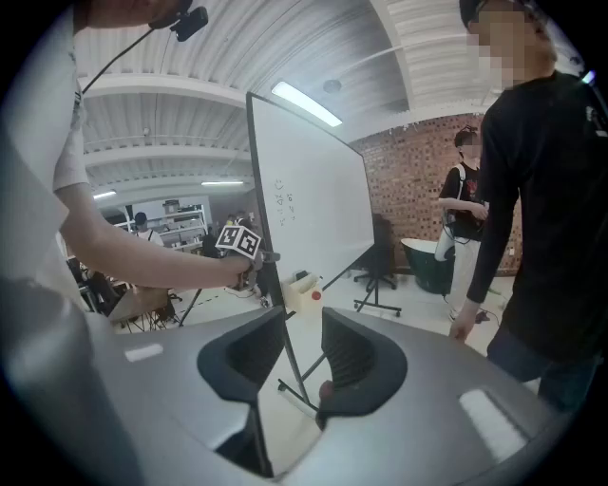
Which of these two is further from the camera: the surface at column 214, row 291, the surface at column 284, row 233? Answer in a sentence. It's the surface at column 214, row 291.
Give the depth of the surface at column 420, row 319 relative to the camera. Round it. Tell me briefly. Roughly 1.1 m from the viewpoint.
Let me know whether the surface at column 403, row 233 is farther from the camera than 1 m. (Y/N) Y
